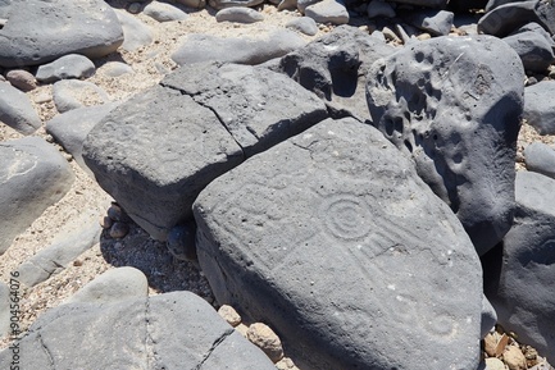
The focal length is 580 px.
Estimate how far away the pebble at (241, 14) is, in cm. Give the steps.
Endpoints: (215, 14), (263, 17)
Physical span ≈ 33.4 cm
Span in the image = √((263 − 215)² + (17 − 14)²) = 48 px
Distance from the camera = focal length × physical span ÷ span in the image = 580 × 33.4 ÷ 48 = 403.6 cm
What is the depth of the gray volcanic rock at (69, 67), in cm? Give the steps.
Endpoints: (35, 74), (95, 67)
Physical span ≈ 34.7 cm
Span in the image = √((95 − 35)² + (74 − 67)²) = 60 px
Distance from the camera = focal length × physical span ÷ span in the image = 580 × 34.7 ÷ 60 = 335.4 cm
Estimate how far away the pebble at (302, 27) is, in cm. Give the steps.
Endpoints: (288, 21), (317, 32)
Physical span ≈ 21.2 cm
Span in the image = √((317 − 288)² + (32 − 21)²) = 31 px
Distance from the camera = focal length × physical span ÷ span in the image = 580 × 21.2 ÷ 31 = 396.6 cm
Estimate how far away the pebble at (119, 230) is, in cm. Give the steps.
Endpoints: (107, 230), (129, 230)
Physical span ≈ 9.4 cm
Span in the image = 129 − 107 = 22 px
Distance from the camera = focal length × physical span ÷ span in the image = 580 × 9.4 ÷ 22 = 247.8 cm
